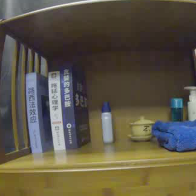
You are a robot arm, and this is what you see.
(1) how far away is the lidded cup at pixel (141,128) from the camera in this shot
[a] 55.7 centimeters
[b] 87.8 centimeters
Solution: [a]
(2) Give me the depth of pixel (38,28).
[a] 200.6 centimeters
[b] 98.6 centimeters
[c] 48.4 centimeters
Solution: [c]
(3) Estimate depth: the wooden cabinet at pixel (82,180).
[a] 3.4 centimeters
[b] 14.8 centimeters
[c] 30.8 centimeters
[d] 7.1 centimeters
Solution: [c]
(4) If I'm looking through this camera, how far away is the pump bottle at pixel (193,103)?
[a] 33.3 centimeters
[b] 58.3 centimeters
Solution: [b]
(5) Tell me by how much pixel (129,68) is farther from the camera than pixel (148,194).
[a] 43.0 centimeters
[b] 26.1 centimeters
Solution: [a]
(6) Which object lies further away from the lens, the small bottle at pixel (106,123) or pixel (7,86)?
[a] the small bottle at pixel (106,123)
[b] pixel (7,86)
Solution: [b]
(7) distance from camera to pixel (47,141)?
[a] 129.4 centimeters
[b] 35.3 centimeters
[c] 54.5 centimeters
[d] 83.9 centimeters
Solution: [c]
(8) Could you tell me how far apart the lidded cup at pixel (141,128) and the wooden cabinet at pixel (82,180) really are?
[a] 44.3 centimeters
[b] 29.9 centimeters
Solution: [b]
